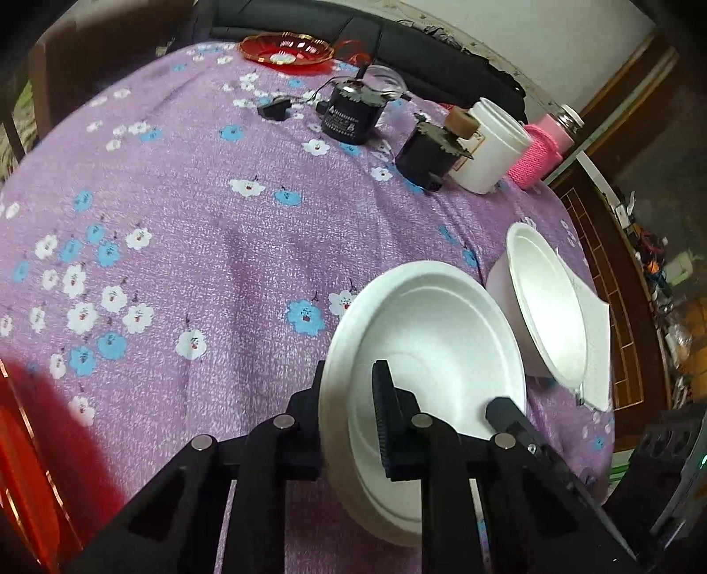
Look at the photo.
<question>The surface at (x=146, y=394) and the surface at (x=513, y=105): distance?
[a] 6473 mm
[b] 3222 mm
[c] 13005 mm
[d] 1604 mm</question>
<answer>d</answer>
<question>What's the camera's distance to the surface at (x=454, y=387)?
[a] 315 mm
[b] 72 mm
[c] 150 mm</question>
<answer>c</answer>
<question>How far is the surface at (x=320, y=287) from where the picture was taken?
[a] 299 mm
[b] 171 mm</question>
<answer>b</answer>
<question>Which one is closer to the lens, the surface at (x=285, y=462) or the surface at (x=439, y=182), in this image?
[a] the surface at (x=285, y=462)
[b] the surface at (x=439, y=182)</question>
<answer>a</answer>
